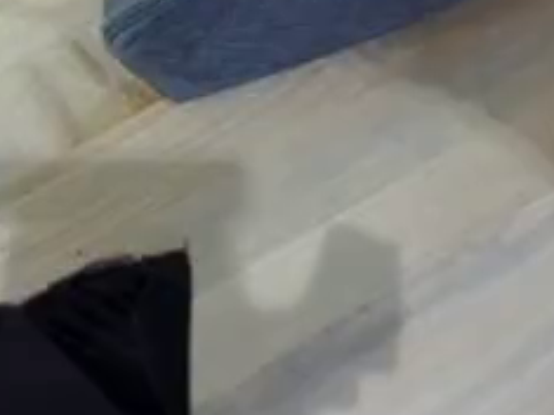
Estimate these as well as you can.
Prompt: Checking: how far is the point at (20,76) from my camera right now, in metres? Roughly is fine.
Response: 0.40 m

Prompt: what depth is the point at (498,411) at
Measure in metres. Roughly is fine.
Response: 0.45 m

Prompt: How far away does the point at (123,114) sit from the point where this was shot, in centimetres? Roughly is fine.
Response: 41 cm

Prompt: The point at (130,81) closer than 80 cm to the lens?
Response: yep

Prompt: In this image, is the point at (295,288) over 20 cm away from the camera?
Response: yep

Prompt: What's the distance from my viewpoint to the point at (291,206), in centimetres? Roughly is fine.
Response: 43 cm

